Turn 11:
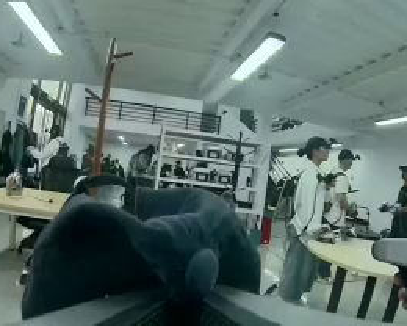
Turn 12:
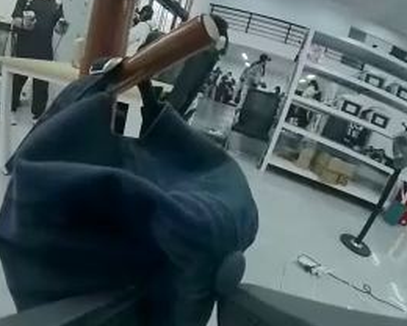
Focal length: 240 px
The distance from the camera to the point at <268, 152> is 2.86 m.
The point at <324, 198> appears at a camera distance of 2.68 m.
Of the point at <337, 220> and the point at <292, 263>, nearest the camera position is the point at <292, 263>.
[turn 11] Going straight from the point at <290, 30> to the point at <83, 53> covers 2.76 m.
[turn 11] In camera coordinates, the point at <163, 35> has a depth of 2.82 m.
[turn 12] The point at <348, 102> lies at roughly 2.63 m from the camera.
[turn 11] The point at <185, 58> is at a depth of 3.44 m.
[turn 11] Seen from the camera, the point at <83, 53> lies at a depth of 3.02 m.
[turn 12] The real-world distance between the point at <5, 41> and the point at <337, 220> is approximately 4.45 m.
